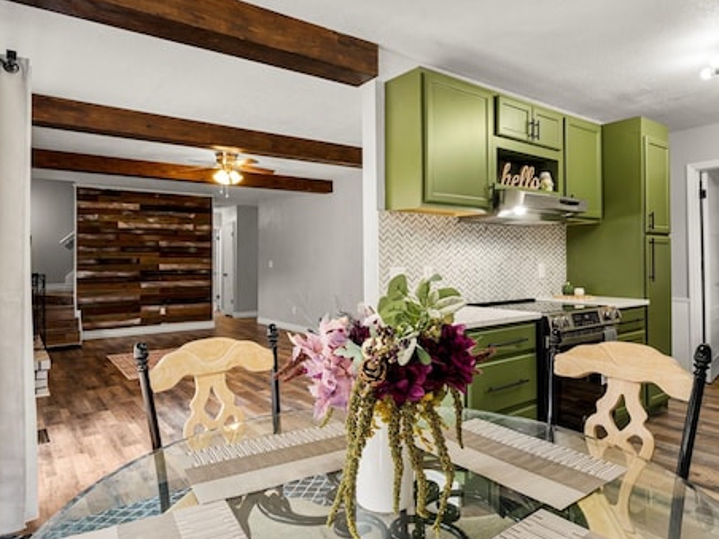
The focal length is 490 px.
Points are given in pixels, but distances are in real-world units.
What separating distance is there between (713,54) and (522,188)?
1.38 m

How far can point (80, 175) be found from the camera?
23.6ft

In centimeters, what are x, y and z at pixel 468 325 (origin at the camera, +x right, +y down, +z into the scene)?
(61, 30, 272)

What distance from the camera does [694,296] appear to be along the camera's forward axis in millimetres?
4582

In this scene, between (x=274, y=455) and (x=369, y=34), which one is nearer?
(x=274, y=455)

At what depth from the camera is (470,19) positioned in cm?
252

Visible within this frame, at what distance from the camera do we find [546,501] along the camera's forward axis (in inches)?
41.6

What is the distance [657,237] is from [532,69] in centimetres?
191

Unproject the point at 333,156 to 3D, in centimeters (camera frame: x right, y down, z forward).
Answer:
(-29, -126, 544)

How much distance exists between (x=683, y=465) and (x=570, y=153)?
291 centimetres

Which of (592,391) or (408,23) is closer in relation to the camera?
(408,23)

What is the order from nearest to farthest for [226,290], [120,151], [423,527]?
1. [423,527]
2. [120,151]
3. [226,290]

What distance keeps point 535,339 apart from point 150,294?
22.3 feet

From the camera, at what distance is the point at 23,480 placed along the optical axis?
2338 mm

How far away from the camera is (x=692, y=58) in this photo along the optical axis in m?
3.00

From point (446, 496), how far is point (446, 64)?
112 inches

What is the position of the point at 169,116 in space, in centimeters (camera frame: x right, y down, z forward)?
(-167, -135, 436)

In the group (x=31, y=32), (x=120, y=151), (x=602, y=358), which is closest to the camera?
(x=602, y=358)

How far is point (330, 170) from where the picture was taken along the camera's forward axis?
6986 mm

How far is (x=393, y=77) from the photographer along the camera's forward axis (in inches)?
120

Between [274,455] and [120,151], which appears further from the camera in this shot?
[120,151]

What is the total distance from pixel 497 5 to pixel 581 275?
2690 millimetres

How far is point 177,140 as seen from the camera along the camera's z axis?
4.44m
